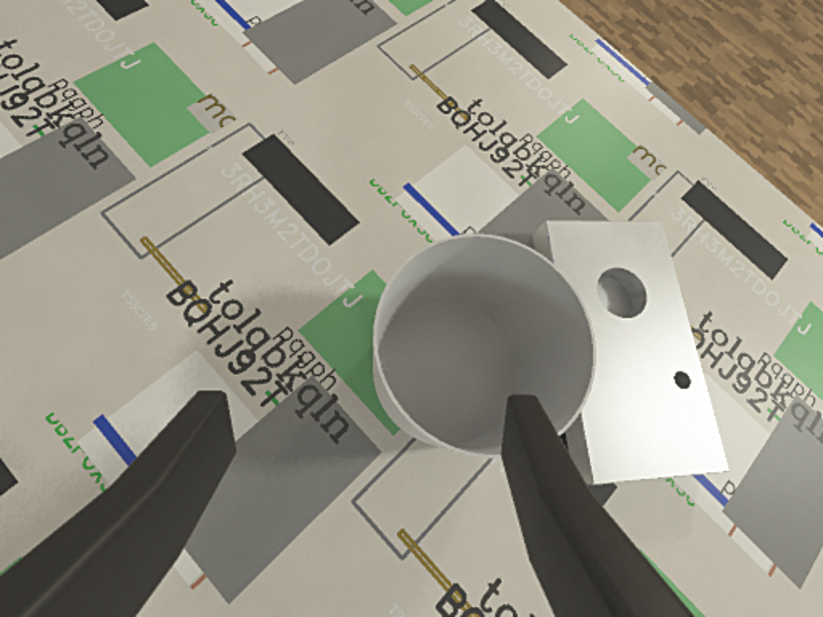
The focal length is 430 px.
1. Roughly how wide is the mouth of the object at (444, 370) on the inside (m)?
0.075 m.
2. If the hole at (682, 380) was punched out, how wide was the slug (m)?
0.009 m.
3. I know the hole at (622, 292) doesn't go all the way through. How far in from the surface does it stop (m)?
0.012 m.
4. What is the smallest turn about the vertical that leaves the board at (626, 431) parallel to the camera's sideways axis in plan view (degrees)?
86°.
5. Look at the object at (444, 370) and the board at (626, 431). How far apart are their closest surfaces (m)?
0.020 m.
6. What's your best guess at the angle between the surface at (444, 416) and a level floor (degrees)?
0°.
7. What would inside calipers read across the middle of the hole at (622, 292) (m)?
0.027 m.
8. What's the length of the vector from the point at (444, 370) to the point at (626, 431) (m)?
0.086 m.
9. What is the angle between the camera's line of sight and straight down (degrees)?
19°.
